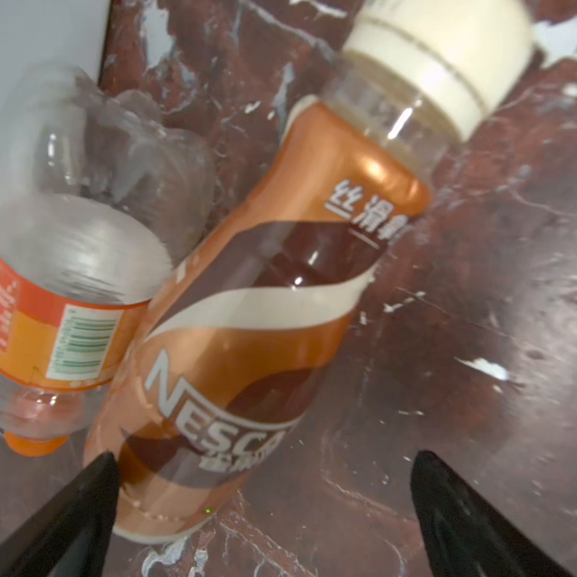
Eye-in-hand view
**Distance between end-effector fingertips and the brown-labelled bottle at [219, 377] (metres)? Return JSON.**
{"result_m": 0.038}

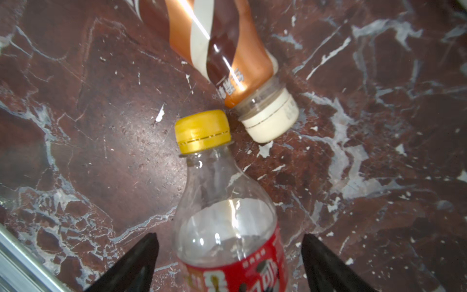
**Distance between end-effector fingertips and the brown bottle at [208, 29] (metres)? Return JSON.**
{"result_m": 0.102}

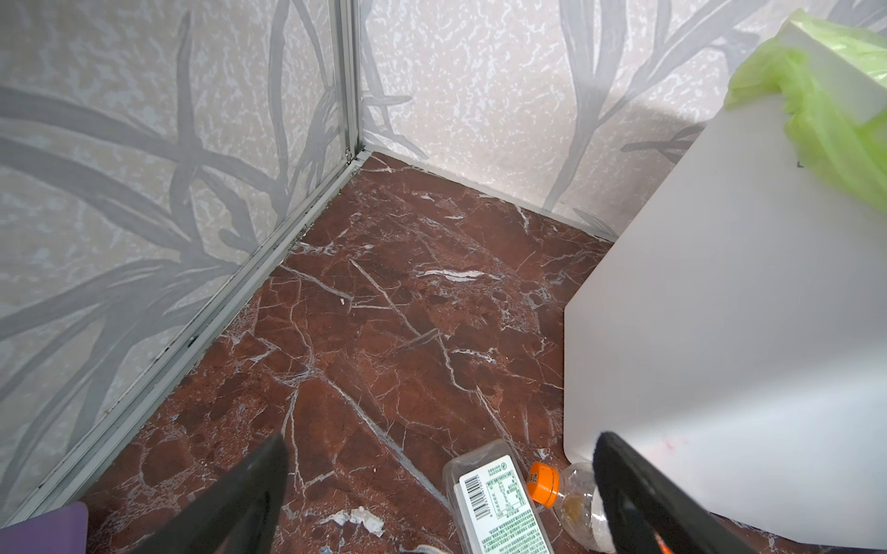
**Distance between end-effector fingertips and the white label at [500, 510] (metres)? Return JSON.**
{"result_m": 0.221}

